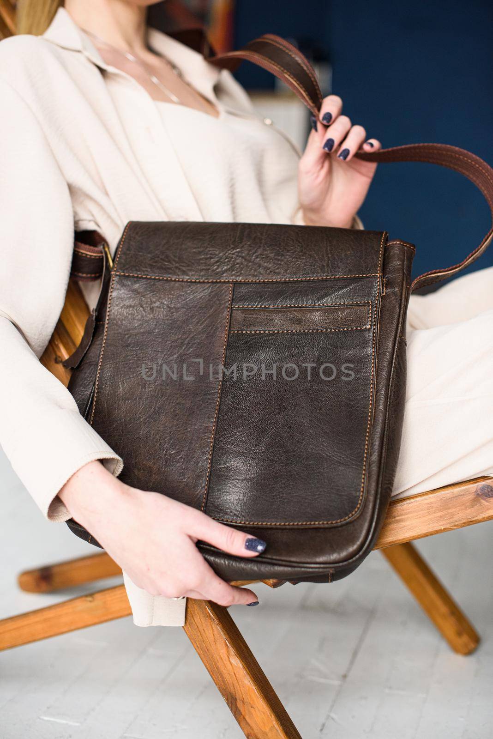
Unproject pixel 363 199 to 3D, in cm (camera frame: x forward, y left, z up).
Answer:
(105, -19, 28)

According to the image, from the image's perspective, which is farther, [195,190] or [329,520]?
[195,190]

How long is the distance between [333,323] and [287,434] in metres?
0.13

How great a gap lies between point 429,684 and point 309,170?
32.7 inches

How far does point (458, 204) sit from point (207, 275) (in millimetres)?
2357

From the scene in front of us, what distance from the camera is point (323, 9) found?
14.4ft

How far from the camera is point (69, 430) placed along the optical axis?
613 millimetres

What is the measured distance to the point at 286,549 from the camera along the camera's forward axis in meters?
0.60

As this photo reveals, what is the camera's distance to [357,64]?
2.90 metres

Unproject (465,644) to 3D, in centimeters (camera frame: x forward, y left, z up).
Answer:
(112, -38, -47)

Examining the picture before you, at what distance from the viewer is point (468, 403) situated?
0.67 metres

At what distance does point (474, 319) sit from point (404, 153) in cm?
33

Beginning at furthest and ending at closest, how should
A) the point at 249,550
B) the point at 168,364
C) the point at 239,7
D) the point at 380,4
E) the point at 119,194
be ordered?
the point at 239,7
the point at 380,4
the point at 119,194
the point at 168,364
the point at 249,550

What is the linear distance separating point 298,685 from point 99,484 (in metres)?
0.63

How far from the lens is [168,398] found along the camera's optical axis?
0.69m

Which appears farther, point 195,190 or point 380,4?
point 380,4

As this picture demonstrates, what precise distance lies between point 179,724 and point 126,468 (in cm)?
50

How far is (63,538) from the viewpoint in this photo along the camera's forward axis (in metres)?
1.61

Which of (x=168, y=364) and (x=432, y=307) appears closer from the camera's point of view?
(x=168, y=364)

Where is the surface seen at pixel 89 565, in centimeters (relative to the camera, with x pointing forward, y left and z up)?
(128, 31, -39)

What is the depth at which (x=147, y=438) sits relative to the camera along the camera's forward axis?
0.68 metres

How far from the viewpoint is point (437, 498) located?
2.23 ft

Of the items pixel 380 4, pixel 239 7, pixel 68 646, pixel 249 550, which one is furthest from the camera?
pixel 239 7
